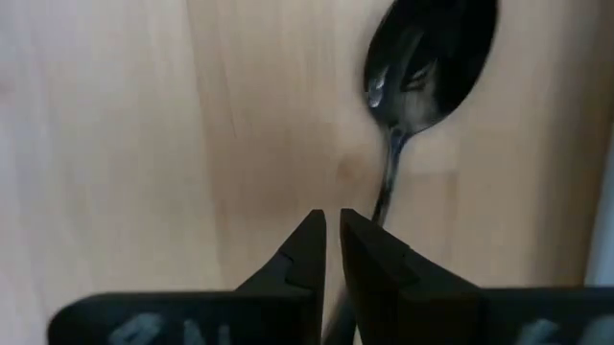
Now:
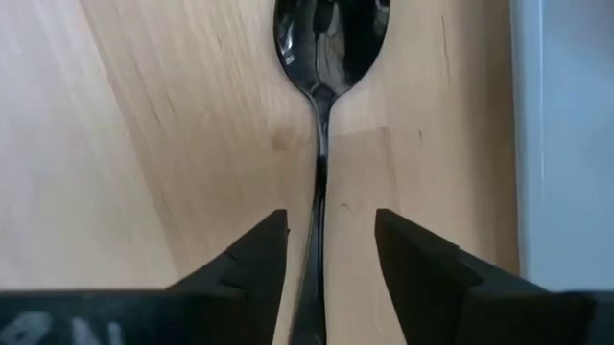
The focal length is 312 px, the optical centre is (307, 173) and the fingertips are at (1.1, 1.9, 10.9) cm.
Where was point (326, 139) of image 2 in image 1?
[395, 170]
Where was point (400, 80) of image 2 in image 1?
[482, 126]
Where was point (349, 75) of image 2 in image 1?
[432, 113]
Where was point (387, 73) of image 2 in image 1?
[469, 117]
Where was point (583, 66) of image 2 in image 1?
out of view
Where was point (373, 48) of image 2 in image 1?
[463, 90]
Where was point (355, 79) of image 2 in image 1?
[437, 117]
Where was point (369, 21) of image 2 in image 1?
[464, 65]
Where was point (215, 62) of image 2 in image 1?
[299, 80]
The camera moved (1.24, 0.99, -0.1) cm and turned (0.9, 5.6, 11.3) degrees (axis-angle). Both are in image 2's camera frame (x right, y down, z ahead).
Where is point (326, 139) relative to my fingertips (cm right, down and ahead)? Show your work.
In image 1: (395, 170)
Lens distortion: small
Without the rotation = (395, 170) rotated by (-0.9, -5.6, -11.3) degrees = (361, 161)
Shift in x = 361 - 326 = 35 px
Pixels from centre = 361 - 307 = 54 px
Depth = (focal length × move right - pixels from centre × move ahead) / shift = (312 × 1.24 - 54 × (-0.1)) / 35 = (386.88 - (-5.4)) / 35 = 392.28 / 35 = 11.2 cm
Right of the camera = (x - centre x) × depth / focal length = (326 - 307) × 11.2 / 312 = 0.7 cm
Down from the camera = (y - centre y) × depth / focal length = (139 - 173) × 11.2 / 312 = -1.2 cm
Offset = (right, down, depth) - fingertips = (0.7, -1.2, 11.2) - (1.1, 1.9, 10.9) = (-0.4, -3.1, 0.3) cm
Between the fingers? no
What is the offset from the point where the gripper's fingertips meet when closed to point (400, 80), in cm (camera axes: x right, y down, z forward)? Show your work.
In image 1: (482, 126)
Lens distortion: small
Without the rotation = (482, 126) rotated by (-0.9, -5.6, -11.3) degrees = (432, 104)
Shift in x = 432 - 400 = 32 px
Pixels from centre = 432 - 307 = 125 px
Depth = (focal length × move right - pixels from centre × move ahead) / shift = (312 × 1.24 - 125 × (-0.1)) / 32 = (386.88 - (-12.5)) / 32 = 399.38 / 32 = 12.5 cm
Right of the camera = (x - centre x) × depth / focal length = (400 - 307) × 12.5 / 312 = 3.7 cm
Down from the camera = (y - centre y) × depth / focal length = (80 - 173) × 12.5 / 312 = -3.7 cm
Offset = (right, down, depth) - fingertips = (3.7, -3.7, 12.5) - (1.1, 1.9, 10.9) = (2.6, -5.6, 1.6) cm
Between the fingers? no
